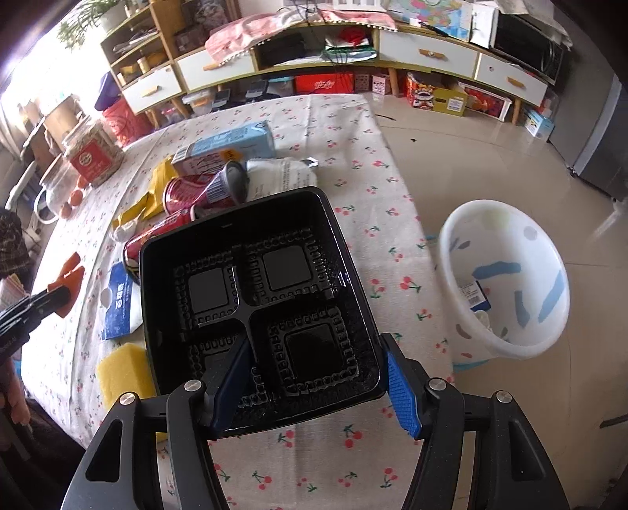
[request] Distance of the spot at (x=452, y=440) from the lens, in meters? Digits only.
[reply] 0.047
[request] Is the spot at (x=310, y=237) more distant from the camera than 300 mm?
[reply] no
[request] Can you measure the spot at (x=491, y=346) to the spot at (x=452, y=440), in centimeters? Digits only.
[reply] 16.4
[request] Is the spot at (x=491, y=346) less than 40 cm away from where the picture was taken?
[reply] yes
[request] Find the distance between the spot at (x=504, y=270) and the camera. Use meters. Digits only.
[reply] 0.286
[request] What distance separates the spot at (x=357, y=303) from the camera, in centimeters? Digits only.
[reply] 10.9
